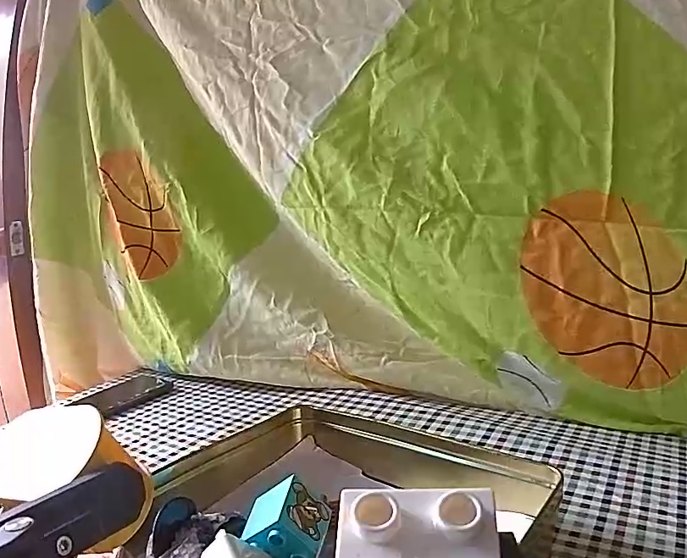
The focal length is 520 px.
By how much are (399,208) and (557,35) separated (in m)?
0.21

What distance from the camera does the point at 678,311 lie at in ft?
1.15

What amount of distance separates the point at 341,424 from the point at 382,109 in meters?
0.27

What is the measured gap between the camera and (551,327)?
40.1 cm

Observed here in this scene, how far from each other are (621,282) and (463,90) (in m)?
0.20

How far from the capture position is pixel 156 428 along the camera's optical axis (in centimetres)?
46.8

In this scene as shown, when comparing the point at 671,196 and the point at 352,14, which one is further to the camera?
the point at 352,14

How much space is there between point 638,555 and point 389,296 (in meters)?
0.31

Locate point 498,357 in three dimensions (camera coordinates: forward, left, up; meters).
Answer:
(0.443, -0.137, -0.068)

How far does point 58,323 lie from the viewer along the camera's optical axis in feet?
2.25

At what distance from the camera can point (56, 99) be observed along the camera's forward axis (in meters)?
0.64

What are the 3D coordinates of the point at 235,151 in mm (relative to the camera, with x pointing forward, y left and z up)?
(543, 117, 141)

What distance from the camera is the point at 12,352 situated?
739mm

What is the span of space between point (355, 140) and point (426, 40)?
11.2 centimetres

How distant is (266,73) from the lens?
49.6 centimetres

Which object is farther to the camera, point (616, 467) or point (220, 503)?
point (616, 467)

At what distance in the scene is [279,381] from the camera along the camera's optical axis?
55.9cm

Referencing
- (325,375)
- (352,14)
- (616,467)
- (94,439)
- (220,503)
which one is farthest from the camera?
(325,375)

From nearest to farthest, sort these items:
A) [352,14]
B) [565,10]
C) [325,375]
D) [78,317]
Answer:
[565,10] → [352,14] → [325,375] → [78,317]

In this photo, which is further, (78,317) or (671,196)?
(78,317)

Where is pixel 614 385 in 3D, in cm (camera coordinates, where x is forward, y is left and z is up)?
(38.6, -22.5, -8.1)

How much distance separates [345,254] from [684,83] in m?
0.34

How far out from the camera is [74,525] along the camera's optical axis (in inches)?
4.31
